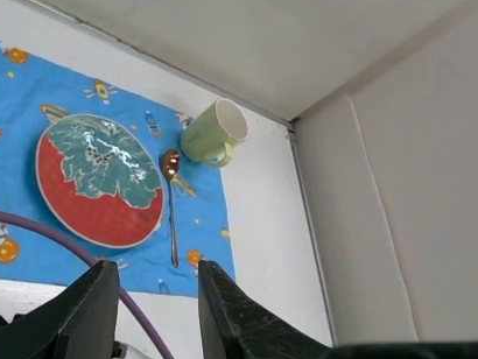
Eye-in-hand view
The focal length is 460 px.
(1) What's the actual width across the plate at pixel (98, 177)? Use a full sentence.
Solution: The physical width of the plate at pixel (98, 177) comes out to 21.2 cm.
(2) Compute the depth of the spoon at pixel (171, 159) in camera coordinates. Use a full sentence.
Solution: By my estimate, the spoon at pixel (171, 159) is 78.9 cm from the camera.
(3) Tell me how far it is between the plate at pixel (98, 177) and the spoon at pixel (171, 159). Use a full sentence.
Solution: The real-world distance between the plate at pixel (98, 177) and the spoon at pixel (171, 159) is approximately 15.9 cm.
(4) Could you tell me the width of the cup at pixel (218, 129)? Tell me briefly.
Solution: The width of the cup at pixel (218, 129) is 12.0 cm.
